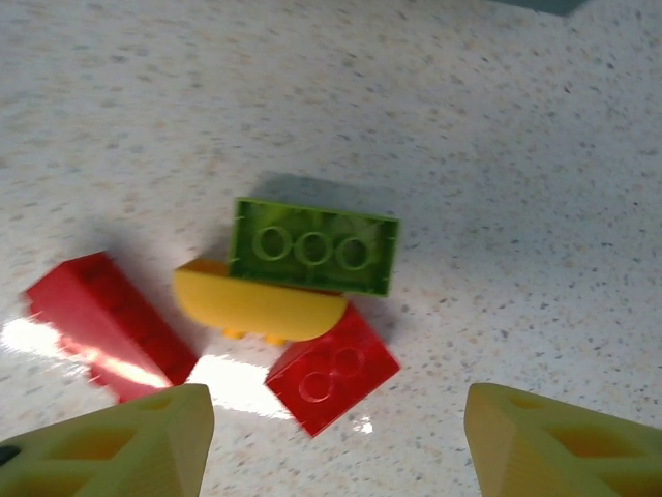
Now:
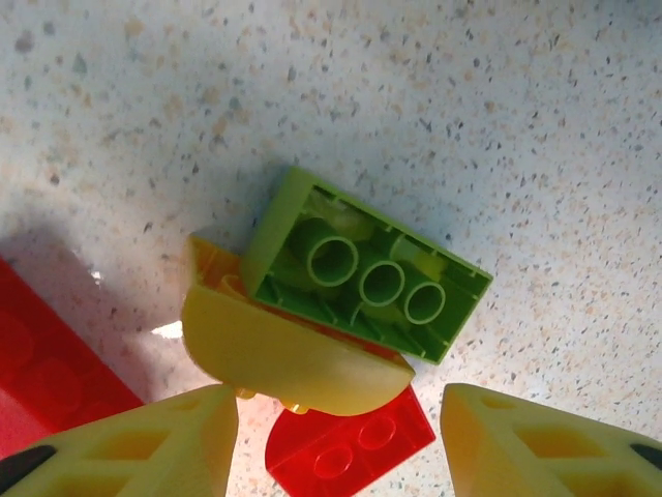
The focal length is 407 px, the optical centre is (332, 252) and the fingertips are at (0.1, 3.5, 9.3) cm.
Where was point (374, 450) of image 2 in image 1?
[350, 378]
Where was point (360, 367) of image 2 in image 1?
[310, 304]
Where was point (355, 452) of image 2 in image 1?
[334, 379]
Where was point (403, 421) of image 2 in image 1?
[369, 352]
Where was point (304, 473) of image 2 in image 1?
[294, 393]
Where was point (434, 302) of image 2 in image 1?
[363, 251]
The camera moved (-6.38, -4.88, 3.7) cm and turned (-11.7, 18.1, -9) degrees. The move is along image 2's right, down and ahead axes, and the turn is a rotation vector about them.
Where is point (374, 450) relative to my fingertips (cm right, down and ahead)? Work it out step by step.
Match in image 1: (350, 378)
Lens distortion: small
With the camera's turn undone = (350, 378) rotated by (11.7, -18.1, 9) degrees = (207, 285)
Shift in x = 207 - 374 = -167 px
Pixels from centre = 207 - 332 = -125 px
Depth = (focal length · move right - pixels from centre · move ahead) / shift = (407 · (-6.38) - (-125) · 3.7) / (-167) = (-2596.66 - (-462.5)) / (-167) = -2134.16 / (-167) = 12.8 cm
Right of the camera = (x - centre x) · depth / focal length = (374 - 332) · 12.8 / 407 = 1.3 cm
Down from the camera = (y - centre y) · depth / focal length = (450 - 252) · 12.8 / 407 = 6.2 cm
Offset = (right, down, depth) - fingertips = (1.3, 6.2, 12.8) - (0.1, 3.5, 9.3) = (1.2, 2.7, 3.5) cm
If I closed now, would that point be between the fingertips? no
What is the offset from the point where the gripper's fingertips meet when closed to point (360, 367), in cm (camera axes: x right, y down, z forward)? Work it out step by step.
Match in image 1: (310, 304)
Lens distortion: small
With the camera's turn undone = (310, 304) rotated by (11.7, -18.1, 9) degrees = (173, 206)
Shift in x = 173 - 360 = -187 px
Pixels from centre = 173 - 332 = -159 px
Depth = (focal length · move right - pixels from centre · move ahead) / shift = (407 · (-6.38) - (-159) · 3.7) / (-187) = (-2596.66 - (-588.3)) / (-187) = -2008.36 / (-187) = 10.7 cm
Right of the camera = (x - centre x) · depth / focal length = (360 - 332) · 10.7 / 407 = 0.7 cm
Down from the camera = (y - centre y) · depth / focal length = (367 - 252) · 10.7 / 407 = 3.0 cm
Offset = (right, down, depth) - fingertips = (0.7, 3.0, 10.7) - (0.1, 3.5, 9.3) = (0.6, -0.5, 1.4) cm
If I closed now, would that point be between the fingertips? maybe
